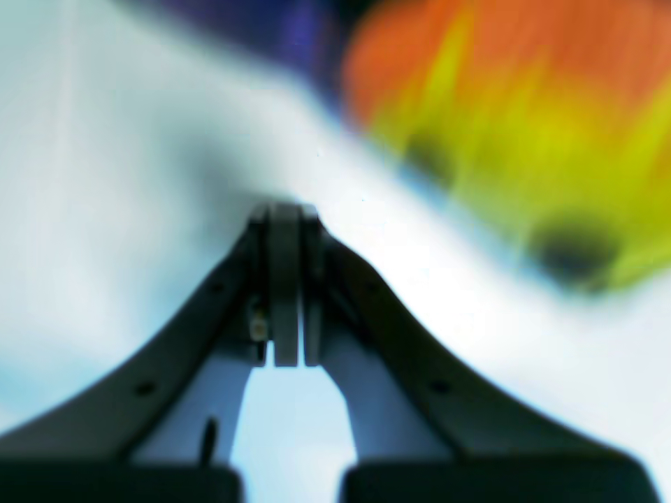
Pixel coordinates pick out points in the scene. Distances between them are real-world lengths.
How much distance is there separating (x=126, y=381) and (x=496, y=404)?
5.5cm

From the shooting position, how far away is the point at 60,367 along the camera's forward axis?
129mm

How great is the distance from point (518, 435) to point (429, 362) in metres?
0.017

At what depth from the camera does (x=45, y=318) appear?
125 mm

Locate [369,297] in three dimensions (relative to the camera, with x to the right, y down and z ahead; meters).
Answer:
(0.007, 0.010, 0.082)

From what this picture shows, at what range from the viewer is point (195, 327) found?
0.070 meters

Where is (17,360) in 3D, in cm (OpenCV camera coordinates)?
(-11.5, 4.0, 12.6)

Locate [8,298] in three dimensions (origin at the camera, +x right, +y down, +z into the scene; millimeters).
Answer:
(-113, 16, 120)

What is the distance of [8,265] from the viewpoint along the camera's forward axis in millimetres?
117

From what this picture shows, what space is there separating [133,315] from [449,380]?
112mm

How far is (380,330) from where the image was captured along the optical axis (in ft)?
0.236

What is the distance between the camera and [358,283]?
8.6 centimetres

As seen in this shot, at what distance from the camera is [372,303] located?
0.263 ft

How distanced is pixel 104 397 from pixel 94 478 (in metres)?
0.019

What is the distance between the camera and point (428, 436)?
2.08 inches

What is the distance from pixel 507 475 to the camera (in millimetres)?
40
